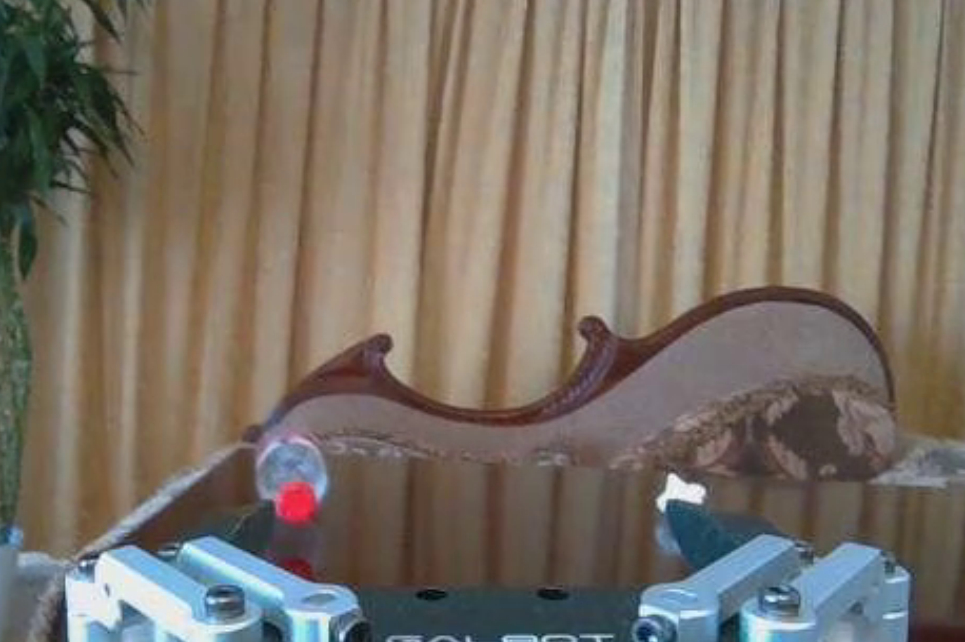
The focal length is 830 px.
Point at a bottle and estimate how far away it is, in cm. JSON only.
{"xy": [289, 466], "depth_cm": 70.7}
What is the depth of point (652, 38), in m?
2.714
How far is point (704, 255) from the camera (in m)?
2.718
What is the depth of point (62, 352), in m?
2.659
